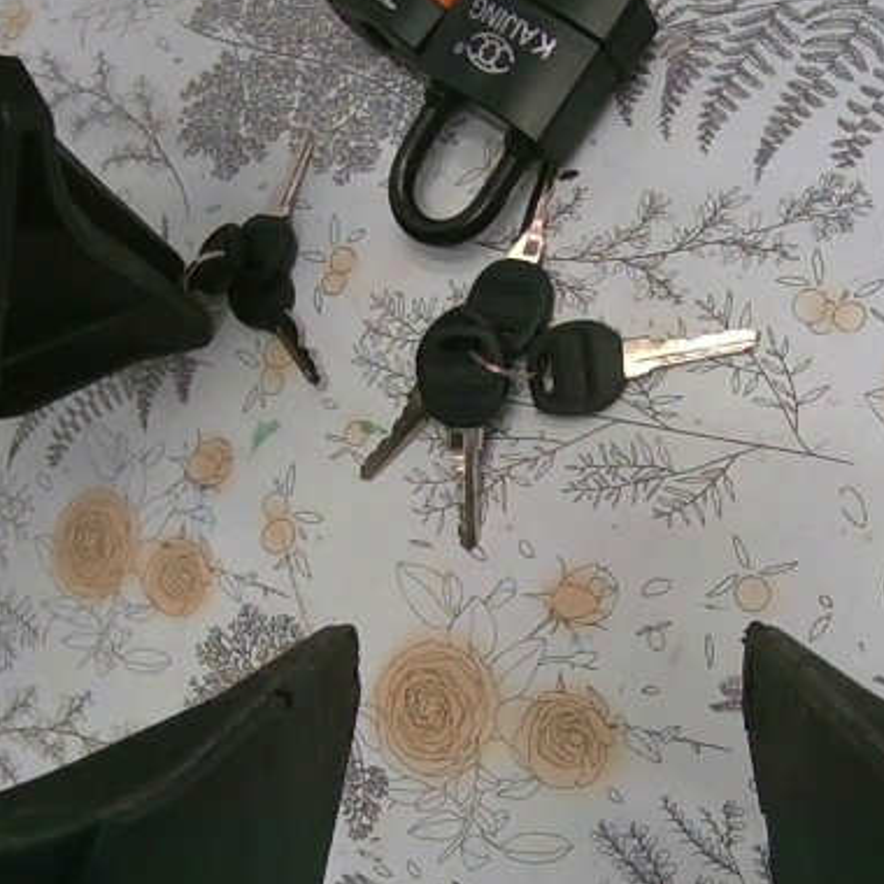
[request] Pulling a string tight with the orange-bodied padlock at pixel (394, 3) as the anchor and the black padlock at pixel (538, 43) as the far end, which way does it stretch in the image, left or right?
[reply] right
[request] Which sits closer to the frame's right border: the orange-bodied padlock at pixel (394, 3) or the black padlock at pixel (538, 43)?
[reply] the black padlock
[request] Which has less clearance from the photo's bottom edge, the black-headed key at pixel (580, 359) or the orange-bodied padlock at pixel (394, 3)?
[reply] the black-headed key
